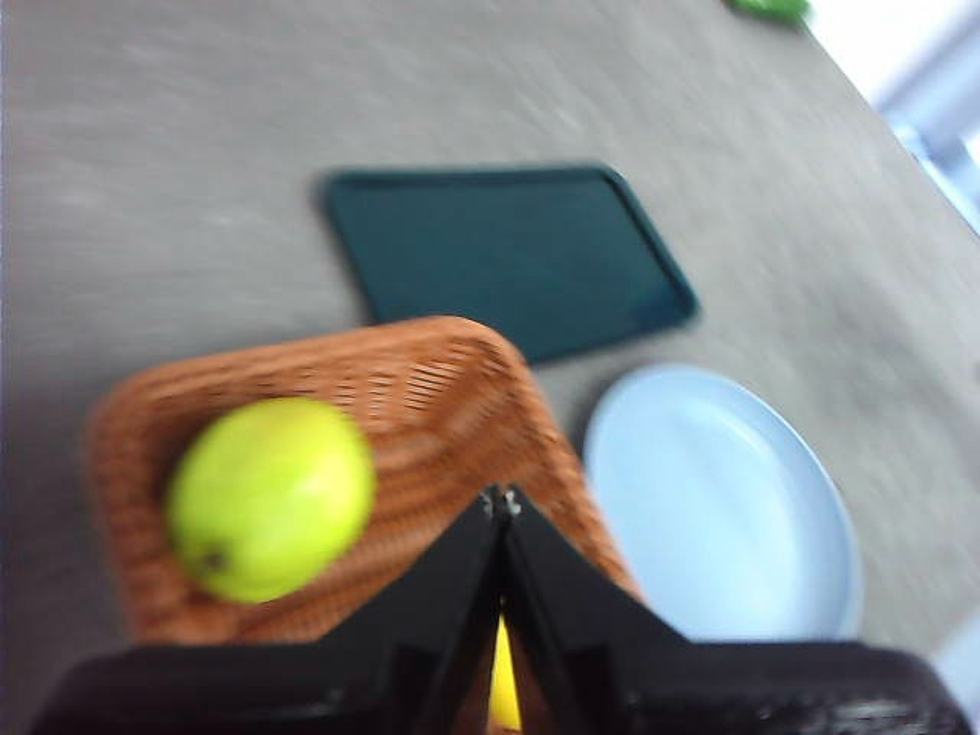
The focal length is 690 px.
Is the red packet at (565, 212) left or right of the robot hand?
No red packet in view, so I can't say.

Is the gripper lined up with the basket at (446, 385) to within 4 centimetres? Yes or no?
no

